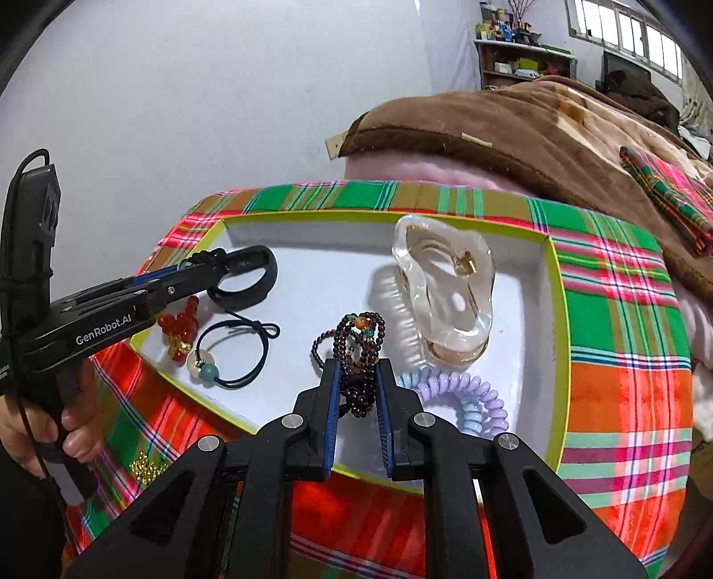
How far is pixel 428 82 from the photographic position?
1.115 meters

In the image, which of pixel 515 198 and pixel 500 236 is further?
pixel 515 198

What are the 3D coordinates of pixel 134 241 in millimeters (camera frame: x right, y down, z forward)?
(-678, -180, 630)

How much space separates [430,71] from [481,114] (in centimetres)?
128.3

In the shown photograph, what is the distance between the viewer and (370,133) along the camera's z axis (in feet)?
1.122

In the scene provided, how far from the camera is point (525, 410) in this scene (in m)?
0.111

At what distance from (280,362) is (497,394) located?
0.407 ft

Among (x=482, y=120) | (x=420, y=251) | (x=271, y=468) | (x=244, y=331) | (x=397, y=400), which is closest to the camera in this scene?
(x=271, y=468)

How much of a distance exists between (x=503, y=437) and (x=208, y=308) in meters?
0.221

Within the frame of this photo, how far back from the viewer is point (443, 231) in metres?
0.147

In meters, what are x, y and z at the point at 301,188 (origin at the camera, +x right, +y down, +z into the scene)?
(-0.061, -0.128, 0.295)

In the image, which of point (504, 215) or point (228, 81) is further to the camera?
point (228, 81)

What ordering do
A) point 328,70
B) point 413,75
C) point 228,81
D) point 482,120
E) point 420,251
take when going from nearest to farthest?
point 420,251, point 482,120, point 228,81, point 328,70, point 413,75

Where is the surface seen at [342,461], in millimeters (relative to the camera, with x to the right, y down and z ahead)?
(-6, 81, 120)

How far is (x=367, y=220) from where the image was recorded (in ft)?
0.615

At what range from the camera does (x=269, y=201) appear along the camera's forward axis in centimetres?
29.3

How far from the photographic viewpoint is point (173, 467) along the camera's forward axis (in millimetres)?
52

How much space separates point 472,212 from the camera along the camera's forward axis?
20.8cm

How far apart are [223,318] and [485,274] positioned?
0.184 m

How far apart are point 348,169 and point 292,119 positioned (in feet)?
2.141

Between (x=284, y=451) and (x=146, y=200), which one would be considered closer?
(x=284, y=451)

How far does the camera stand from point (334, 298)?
0.603ft

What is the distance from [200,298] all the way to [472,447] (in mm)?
231
